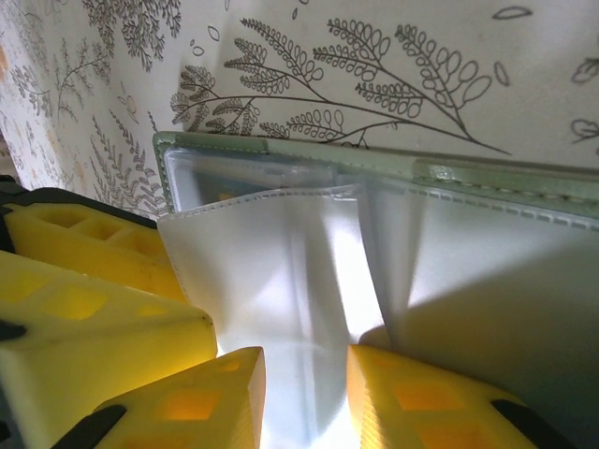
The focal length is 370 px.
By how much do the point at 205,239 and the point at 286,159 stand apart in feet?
0.108

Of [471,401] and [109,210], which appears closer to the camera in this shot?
[471,401]

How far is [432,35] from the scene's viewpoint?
0.060m

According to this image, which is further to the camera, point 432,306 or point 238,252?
point 238,252

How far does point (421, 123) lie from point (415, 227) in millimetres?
20

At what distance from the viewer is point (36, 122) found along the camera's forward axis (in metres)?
0.299

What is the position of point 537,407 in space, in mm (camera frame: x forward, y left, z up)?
(66, -43, -34)

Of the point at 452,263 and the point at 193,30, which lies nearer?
the point at 452,263

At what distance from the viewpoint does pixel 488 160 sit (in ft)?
0.198

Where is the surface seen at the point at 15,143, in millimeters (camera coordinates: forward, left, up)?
(412, 327, 92)

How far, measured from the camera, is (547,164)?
0.179ft

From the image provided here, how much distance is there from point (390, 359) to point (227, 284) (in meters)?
0.050

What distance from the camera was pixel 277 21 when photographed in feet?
0.270

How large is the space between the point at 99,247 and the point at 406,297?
78 mm

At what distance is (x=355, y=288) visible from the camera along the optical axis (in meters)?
0.084

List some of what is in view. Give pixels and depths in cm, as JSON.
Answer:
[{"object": "pale grey-green folding card holder", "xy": [487, 173], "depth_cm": 6.0}]

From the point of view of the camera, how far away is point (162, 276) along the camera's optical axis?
0.100 metres

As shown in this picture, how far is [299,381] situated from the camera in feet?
0.353
